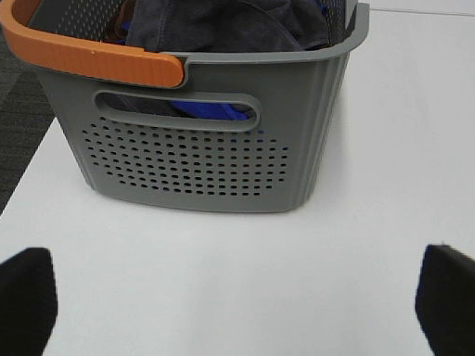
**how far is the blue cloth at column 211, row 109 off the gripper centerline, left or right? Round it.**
2cm to the left

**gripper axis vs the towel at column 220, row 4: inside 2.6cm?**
no

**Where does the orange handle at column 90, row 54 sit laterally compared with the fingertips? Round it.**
9cm to the left

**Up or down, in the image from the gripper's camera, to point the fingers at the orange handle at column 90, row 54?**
up

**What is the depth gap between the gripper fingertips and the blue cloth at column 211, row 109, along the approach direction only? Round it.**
34cm

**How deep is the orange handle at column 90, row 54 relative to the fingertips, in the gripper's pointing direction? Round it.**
20cm

